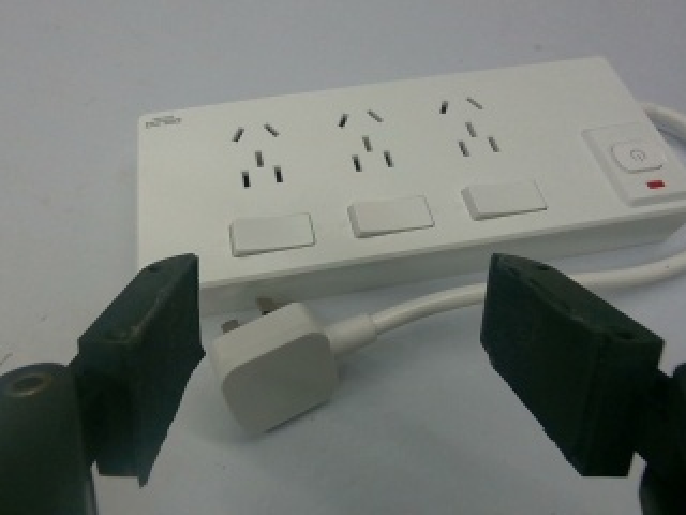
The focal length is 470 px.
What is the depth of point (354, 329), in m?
0.15
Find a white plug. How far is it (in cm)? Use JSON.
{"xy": [275, 363], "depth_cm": 13.8}
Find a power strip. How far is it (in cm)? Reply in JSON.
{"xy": [404, 170], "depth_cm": 18.0}
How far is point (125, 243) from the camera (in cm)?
19.6
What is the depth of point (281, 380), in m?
0.14
